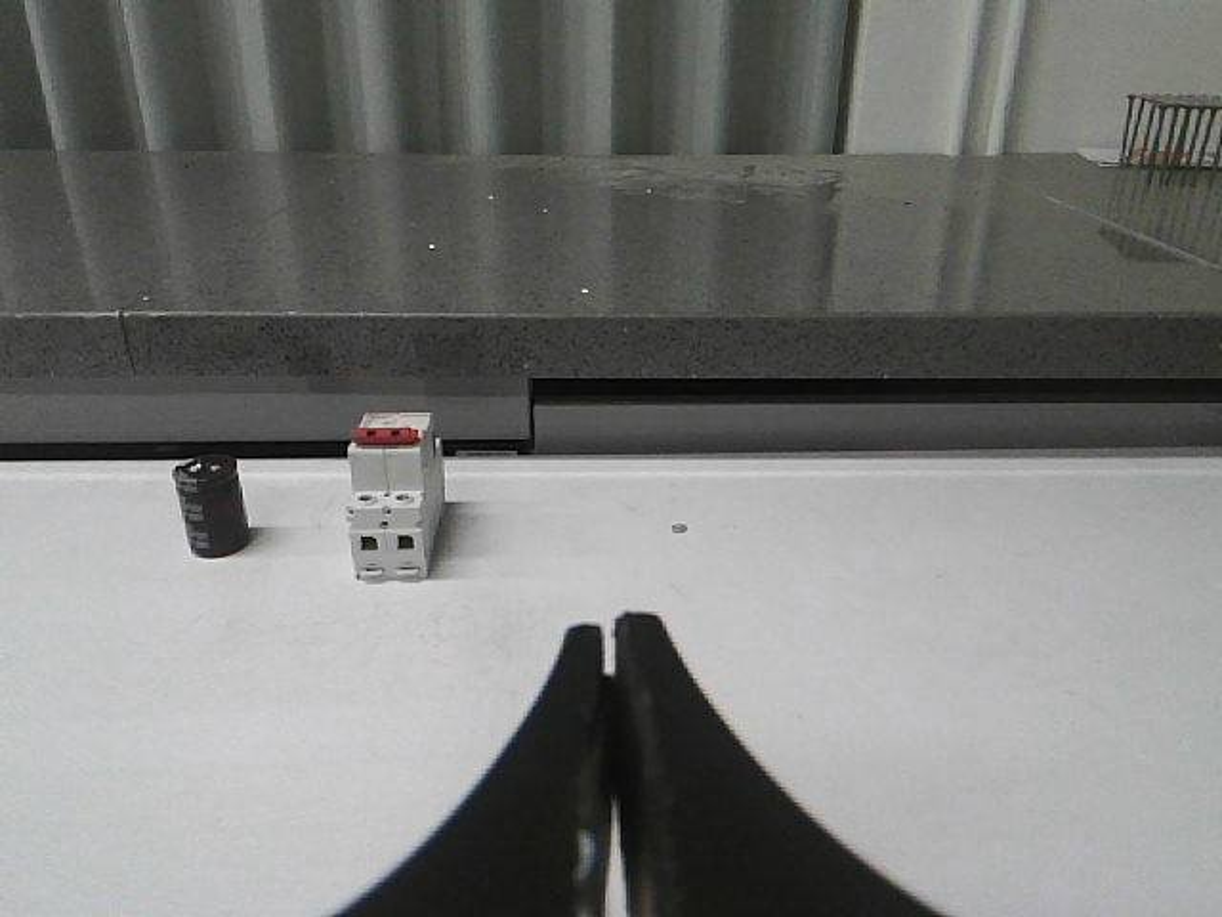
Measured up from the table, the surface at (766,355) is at 0.07 m.
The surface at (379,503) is 0.04 m above the table.
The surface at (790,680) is 0.00 m above the table.
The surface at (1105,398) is 0.03 m above the table.
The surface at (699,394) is 0.04 m above the table.
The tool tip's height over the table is 0.19 m.
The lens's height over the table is 0.27 m.
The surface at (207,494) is 0.04 m above the table.
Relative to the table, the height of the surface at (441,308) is 0.10 m.
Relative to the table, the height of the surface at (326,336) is 0.08 m.
